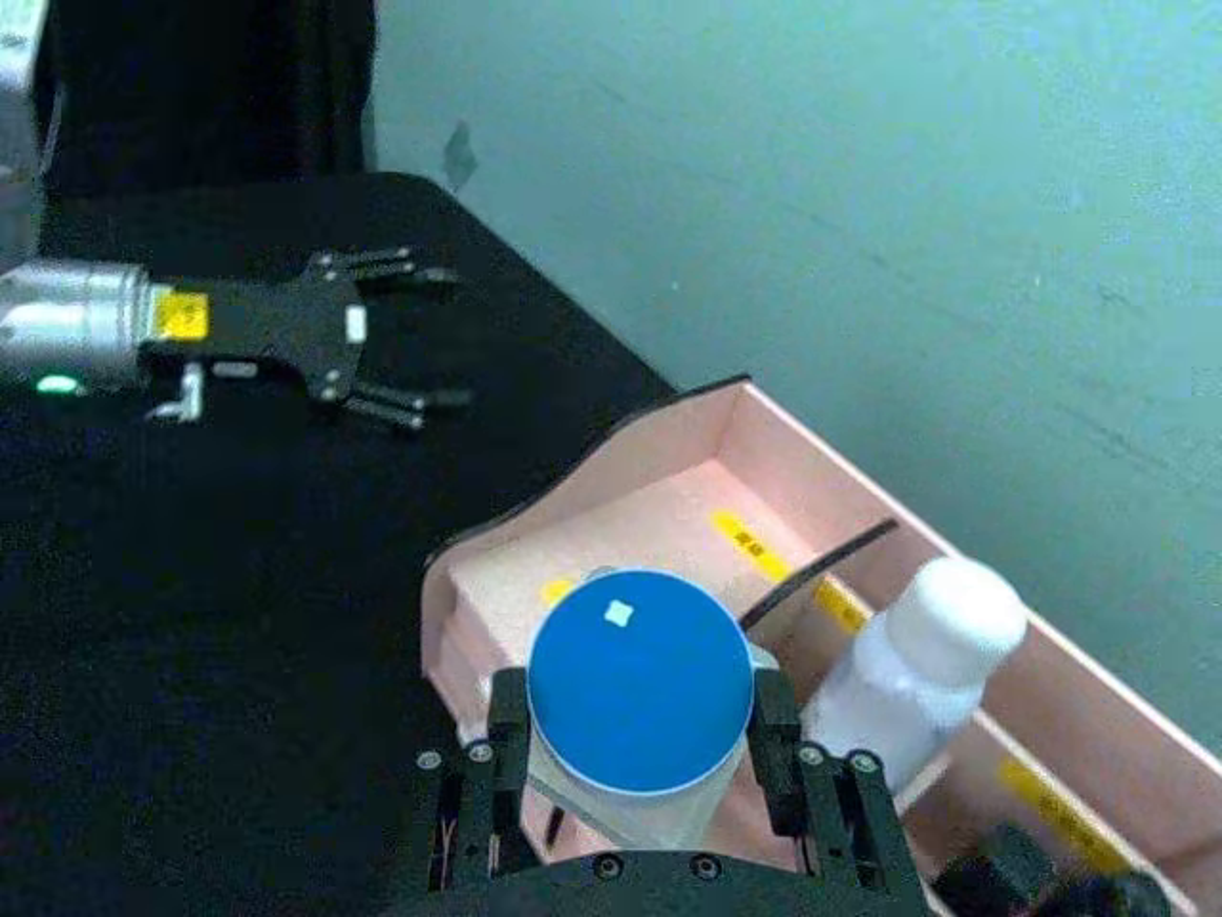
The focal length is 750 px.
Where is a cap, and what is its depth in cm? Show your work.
Location: (957, 621)
Endpoints: (914, 668), (999, 575)
Size in pixels = √((999 - 914)² + (668 - 575)²) = 126 px
Actual size ≈ 4.0 cm
Depth = focal length × actual size / size in pixels = 750 × 4.0 / 126 = 23.8 cm
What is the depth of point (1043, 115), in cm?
35.7
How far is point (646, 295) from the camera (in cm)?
62.9
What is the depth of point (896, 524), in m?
0.34
